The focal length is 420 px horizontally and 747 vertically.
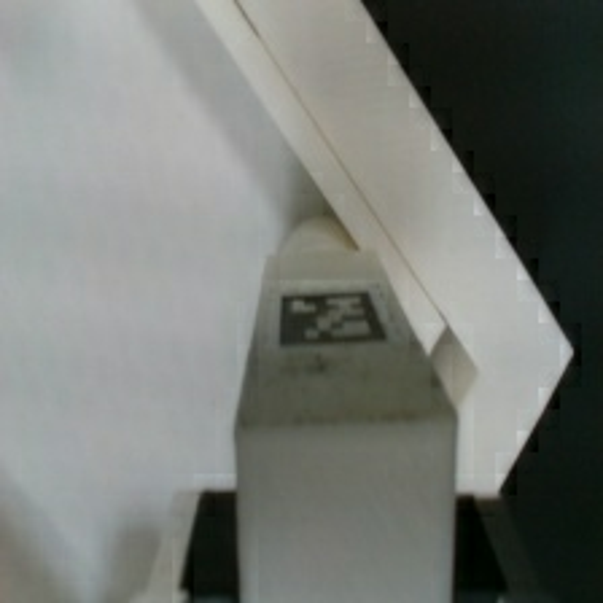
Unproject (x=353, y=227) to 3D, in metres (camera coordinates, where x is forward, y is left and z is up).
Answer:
(0.113, -0.013, 0.010)

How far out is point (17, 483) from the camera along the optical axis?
151 mm

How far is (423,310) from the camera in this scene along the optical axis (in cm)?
11.6

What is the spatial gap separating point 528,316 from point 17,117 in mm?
155

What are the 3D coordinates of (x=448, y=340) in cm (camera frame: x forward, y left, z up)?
(12.2, -4.1, -0.7)

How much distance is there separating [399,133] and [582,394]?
0.089m

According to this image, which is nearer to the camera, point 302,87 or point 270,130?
point 302,87

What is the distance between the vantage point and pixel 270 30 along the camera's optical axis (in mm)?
105

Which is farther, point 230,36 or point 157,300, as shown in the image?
point 157,300

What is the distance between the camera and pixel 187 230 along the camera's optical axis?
0.445 feet

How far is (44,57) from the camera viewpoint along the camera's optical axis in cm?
12.8

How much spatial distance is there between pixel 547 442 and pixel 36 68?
7.06 inches

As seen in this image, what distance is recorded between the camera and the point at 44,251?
5.42 inches

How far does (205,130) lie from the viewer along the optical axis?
131 mm

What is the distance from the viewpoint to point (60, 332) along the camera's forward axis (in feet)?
0.465

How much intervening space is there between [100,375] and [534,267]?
0.145m

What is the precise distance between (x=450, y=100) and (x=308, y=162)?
0.166ft

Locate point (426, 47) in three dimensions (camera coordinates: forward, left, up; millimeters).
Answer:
(128, -36, 42)

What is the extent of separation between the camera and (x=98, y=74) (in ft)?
0.422

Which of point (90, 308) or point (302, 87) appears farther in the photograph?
point (90, 308)

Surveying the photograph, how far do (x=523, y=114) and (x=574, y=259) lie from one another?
33 mm
